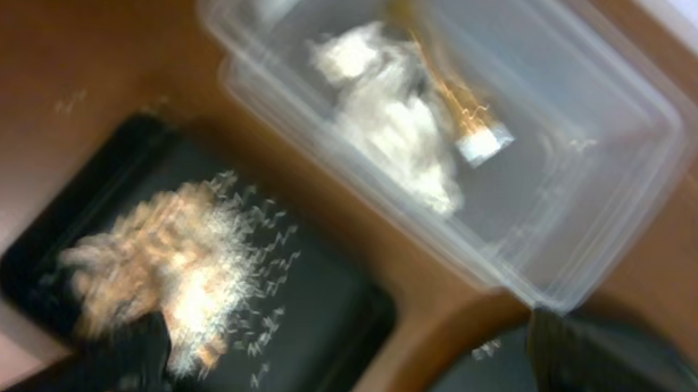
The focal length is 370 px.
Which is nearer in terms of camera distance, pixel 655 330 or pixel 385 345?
pixel 385 345

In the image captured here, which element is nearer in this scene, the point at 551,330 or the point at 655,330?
the point at 551,330

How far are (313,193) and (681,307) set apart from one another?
388 mm

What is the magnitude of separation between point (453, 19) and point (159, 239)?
33.7 cm

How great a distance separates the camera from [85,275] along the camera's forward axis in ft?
1.002

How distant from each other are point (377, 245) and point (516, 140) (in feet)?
0.560

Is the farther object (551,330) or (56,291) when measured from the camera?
(56,291)

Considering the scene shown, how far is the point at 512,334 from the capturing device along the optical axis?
1.122 ft

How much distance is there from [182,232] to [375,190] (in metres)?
0.172

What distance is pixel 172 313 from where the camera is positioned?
31.1 cm

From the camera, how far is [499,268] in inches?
13.60

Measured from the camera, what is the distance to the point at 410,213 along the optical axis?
340 millimetres

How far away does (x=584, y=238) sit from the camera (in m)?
0.340

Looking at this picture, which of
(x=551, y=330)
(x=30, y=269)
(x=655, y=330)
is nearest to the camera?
(x=551, y=330)

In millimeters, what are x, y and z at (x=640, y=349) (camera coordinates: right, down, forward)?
(280, 147, 348)

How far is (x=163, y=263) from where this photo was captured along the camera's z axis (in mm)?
313

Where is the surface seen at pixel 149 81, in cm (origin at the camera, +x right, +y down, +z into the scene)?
(-17.7, -10.2, 32.8)

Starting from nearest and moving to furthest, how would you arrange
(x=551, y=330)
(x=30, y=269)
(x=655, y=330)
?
(x=551, y=330)
(x=30, y=269)
(x=655, y=330)

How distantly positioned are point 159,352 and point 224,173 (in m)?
0.247

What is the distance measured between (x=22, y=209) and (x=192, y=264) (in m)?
0.148

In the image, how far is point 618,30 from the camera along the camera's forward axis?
1.259ft

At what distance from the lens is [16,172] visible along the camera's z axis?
0.310 meters

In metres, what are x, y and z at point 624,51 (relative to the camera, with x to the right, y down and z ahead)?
(0.291, -0.153, 0.383)
